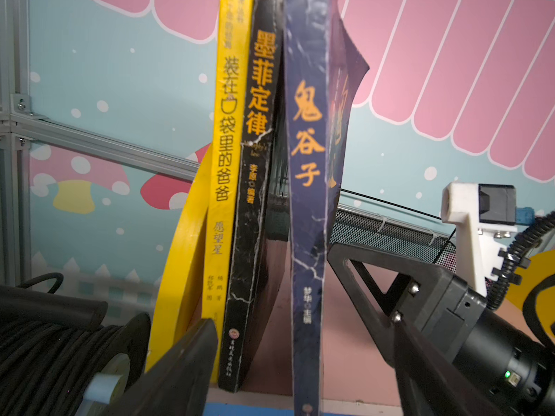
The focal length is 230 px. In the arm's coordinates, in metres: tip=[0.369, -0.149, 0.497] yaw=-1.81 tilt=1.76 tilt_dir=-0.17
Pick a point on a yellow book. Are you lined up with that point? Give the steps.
Yellow book: at (222, 159)
Spot straight below the gripper: (301, 332)
Offset right in the image ≈ -0.054 m
Offset up in the image ≈ 0.033 m
Image right, in the arm's axes = (cos(yaw), sin(yaw)) = (cos(-1.81), sin(-1.81)) = (-0.237, -0.972)
Image up, in the arm's axes = (-sin(yaw), cos(yaw)) = (0.972, -0.237)
Move = offset right * image right + offset up * image up = -0.054 * (-0.237, -0.972) + 0.033 * (0.972, -0.237) = (0.045, 0.045) m
Target = tip + move = (0.369, -0.149) + (0.045, 0.045) = (0.414, -0.104) m
Length of the move = sqrt(0.045^2 + 0.045^2) = 0.064 m
Lined up (within 0.02 m)? 0.064 >= 0.02, so no
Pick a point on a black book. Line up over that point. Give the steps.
Black book: at (257, 178)
Spot straight below the gripper: (301, 332)
Offset right in the image ≈ -0.037 m
Offset up in the image ≈ 0.032 m
Image right, in the arm's axes = (cos(yaw), sin(yaw)) = (cos(-1.81), sin(-1.81)) = (-0.237, -0.972)
Image up, in the arm's axes = (-sin(yaw), cos(yaw)) = (0.972, -0.237)
Move = offset right * image right + offset up * image up = -0.037 * (-0.237, -0.972) + 0.032 * (0.972, -0.237) = (0.040, 0.028) m
Target = tip + move = (0.369, -0.149) + (0.040, 0.028) = (0.409, -0.121) m
Length of the move = sqrt(0.040^2 + 0.028^2) = 0.049 m
Lined up to begin with (within 0.02 m)? 0.049 >= 0.02, so no
